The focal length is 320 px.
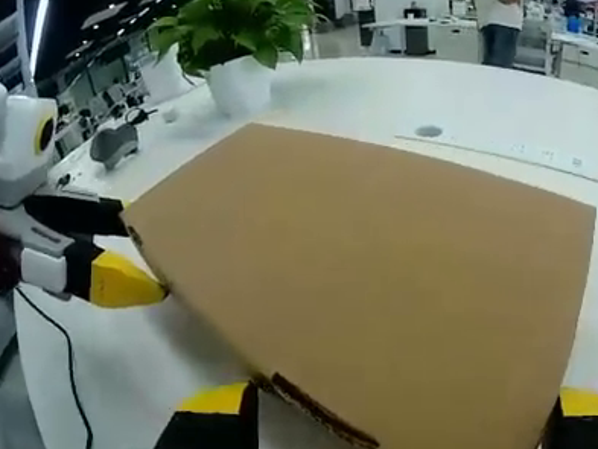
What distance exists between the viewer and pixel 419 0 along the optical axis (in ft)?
13.521

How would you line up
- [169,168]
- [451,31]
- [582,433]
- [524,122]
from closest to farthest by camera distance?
[582,433] < [524,122] < [169,168] < [451,31]

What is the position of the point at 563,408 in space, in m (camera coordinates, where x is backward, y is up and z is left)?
(-0.058, -0.056, -0.074)

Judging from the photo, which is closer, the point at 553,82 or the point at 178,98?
the point at 553,82

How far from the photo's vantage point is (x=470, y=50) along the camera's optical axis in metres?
2.337

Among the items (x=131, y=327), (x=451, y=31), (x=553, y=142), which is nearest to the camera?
(x=131, y=327)

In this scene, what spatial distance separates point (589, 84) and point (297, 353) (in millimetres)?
3135

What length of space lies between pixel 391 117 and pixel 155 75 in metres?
1.199

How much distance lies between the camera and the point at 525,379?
0.217 feet

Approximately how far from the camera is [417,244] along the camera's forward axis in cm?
11.8

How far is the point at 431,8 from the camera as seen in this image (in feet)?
13.506

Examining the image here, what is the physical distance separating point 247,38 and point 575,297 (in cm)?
62.8

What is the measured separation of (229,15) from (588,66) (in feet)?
9.355

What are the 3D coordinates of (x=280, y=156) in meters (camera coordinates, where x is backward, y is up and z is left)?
(-0.208, 0.045, 0.013)

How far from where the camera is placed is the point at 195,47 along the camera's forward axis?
0.500m

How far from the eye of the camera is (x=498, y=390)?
6.8 cm

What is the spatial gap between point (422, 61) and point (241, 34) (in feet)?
1.920

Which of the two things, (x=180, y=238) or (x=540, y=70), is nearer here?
(x=180, y=238)

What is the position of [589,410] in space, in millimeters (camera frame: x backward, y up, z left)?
(-53, -57, -82)

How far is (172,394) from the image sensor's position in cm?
19.9

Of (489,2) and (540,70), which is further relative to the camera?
(540,70)

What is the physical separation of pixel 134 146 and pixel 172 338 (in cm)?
61.3

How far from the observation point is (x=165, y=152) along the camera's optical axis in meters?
0.628
